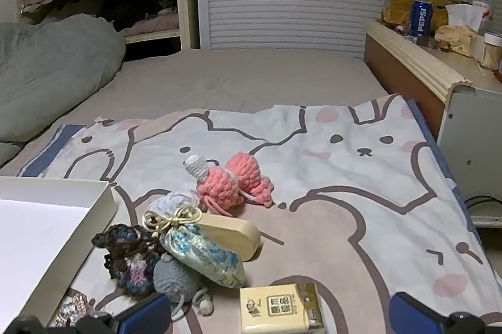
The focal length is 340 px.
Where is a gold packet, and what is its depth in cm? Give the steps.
Pixel: (274, 313)
Edge pixels: (240, 317), (321, 311)
Apparent size = √((321 − 240)² + (317 − 311)²) = 81 px
Physical size ≈ 7.1 cm
Depth = focal length × physical size ÷ apparent size = 340 × 7.1 ÷ 81 = 29.8 cm
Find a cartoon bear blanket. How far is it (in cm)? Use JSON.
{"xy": [367, 218], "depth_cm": 41.6}
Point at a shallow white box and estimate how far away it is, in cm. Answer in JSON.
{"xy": [19, 235], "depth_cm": 39.8}
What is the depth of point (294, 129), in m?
0.61
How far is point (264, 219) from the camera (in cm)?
42.9
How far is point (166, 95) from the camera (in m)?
0.82
